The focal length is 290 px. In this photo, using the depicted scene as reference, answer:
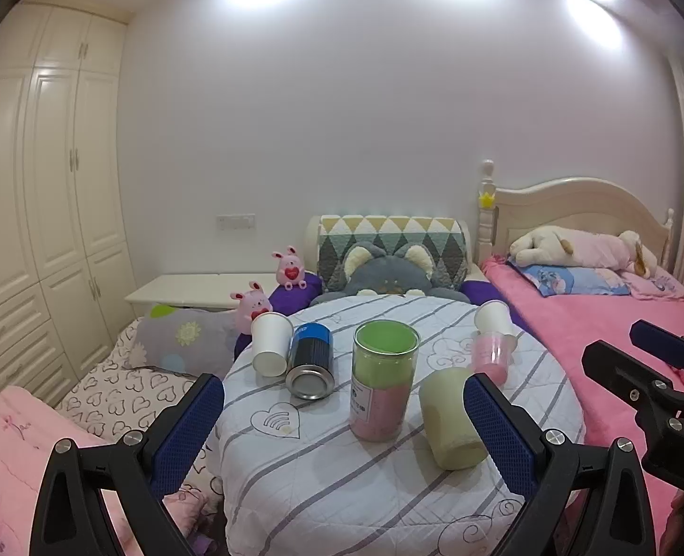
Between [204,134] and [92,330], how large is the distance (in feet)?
4.52

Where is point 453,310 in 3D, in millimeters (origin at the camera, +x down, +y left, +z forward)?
(69, -244, 601)

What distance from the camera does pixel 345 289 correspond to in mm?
1166

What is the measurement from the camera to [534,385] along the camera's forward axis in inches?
13.84

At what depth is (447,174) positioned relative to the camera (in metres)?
1.28

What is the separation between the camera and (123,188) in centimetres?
149.6

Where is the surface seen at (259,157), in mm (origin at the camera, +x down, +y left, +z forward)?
(-618, 417, 1357)

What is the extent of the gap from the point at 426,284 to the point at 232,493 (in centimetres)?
100.8

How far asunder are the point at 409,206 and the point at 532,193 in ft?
2.17

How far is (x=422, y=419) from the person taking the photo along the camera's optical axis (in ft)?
1.07

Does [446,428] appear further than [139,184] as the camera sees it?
No

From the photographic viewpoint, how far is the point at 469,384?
0.10m

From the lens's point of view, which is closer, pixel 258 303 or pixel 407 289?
pixel 258 303

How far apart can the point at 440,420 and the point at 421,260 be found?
942 millimetres

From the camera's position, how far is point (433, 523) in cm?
19.1

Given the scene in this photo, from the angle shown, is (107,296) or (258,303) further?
(107,296)

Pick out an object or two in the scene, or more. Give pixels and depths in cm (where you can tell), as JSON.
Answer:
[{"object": "round cloth-covered table", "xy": [329, 490], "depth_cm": 23.6}, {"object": "pink cup", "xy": [490, 355], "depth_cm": 35.7}, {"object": "blue-and-black can", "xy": [308, 368], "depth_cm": 35.5}, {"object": "tall clear jar", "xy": [383, 378]}, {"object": "pale yellow-green cup", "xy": [449, 417], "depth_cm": 25.8}]

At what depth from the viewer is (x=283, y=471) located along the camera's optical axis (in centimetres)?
25.8
